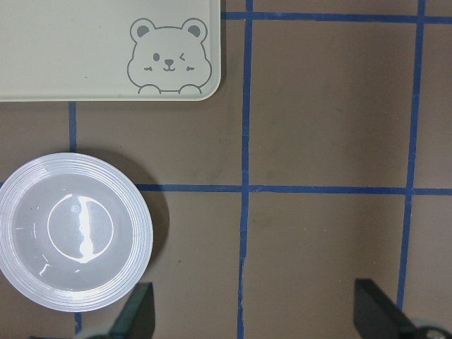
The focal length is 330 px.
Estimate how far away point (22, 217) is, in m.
0.456
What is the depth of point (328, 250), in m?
0.487
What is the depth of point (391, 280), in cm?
49.3
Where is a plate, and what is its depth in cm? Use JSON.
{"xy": [14, 241], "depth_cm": 45.5}
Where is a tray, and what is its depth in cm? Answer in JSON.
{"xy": [71, 49], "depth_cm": 44.9}
